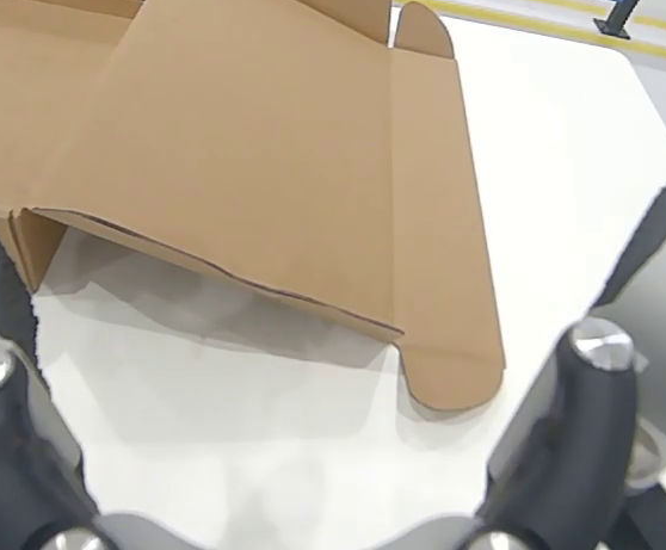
Estimate the camera's range to point (172, 210).
~0.285 m
How big is the depth gap between point (542, 322) and point (32, 266)?
~0.077 m
I'm wondering how far point (32, 266) is from point (172, 210).
~0.079 m
what is distance of point (478, 379) to the camera
~0.321 m
Is point (611, 347) nearer the camera than point (134, 106) is?
Yes
What distance separates point (240, 431) from the camera?
~0.290 m
